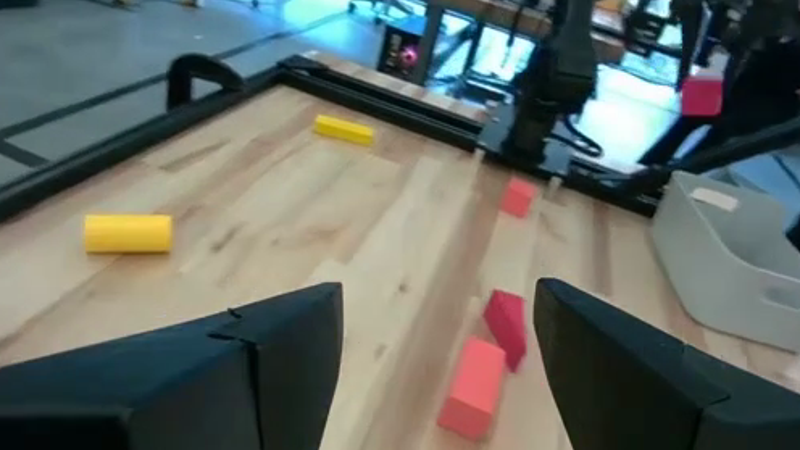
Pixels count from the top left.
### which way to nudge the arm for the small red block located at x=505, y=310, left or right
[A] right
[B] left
A

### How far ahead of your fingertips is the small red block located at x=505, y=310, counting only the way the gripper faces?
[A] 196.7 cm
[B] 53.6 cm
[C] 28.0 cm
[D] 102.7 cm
C

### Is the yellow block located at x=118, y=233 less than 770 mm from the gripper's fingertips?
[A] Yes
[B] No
A

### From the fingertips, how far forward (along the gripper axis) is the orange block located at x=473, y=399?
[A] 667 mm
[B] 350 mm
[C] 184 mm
C

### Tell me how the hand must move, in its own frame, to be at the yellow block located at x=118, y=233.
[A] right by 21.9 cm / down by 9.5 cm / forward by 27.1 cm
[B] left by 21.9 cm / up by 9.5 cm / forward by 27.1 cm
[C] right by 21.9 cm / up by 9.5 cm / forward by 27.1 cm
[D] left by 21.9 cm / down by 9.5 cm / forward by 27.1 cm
D

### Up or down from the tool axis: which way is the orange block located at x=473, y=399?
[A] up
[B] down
B

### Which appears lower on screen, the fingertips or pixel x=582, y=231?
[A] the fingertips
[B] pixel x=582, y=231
A

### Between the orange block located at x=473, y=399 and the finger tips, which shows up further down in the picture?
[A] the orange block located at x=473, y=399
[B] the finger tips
A

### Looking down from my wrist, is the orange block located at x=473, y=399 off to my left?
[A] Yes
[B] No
B

